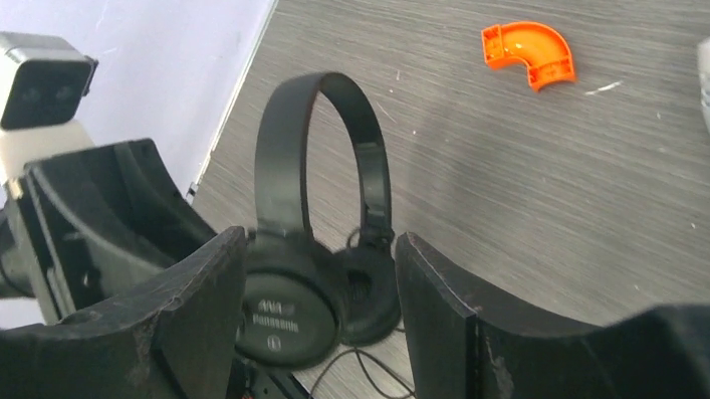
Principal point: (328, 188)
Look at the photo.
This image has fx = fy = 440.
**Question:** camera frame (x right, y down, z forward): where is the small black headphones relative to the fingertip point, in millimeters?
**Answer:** -1, 34, 48

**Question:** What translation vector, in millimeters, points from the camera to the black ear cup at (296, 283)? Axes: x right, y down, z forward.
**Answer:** -14, 43, 195

